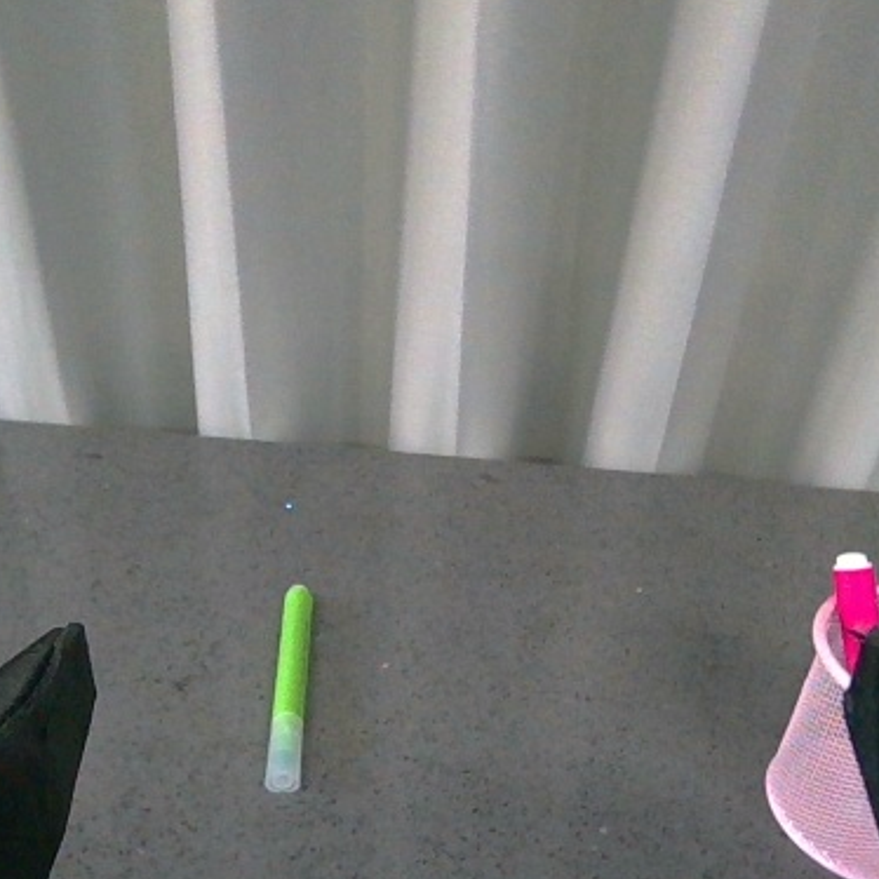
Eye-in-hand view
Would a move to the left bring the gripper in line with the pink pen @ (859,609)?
no

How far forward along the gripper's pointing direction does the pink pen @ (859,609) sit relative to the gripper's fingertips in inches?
8.0 inches

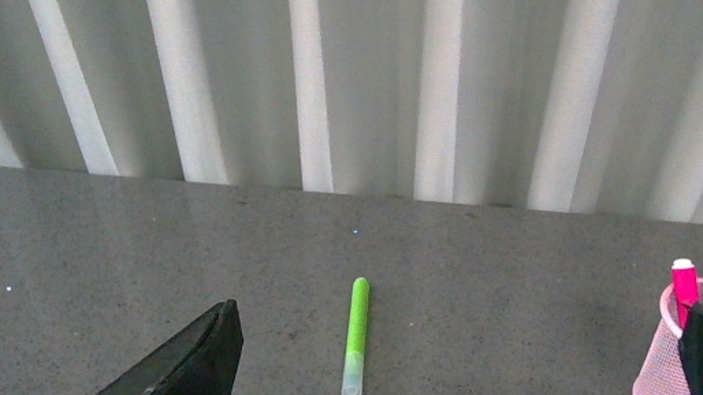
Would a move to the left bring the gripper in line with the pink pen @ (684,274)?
no

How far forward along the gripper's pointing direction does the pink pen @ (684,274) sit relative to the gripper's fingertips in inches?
8.4 inches

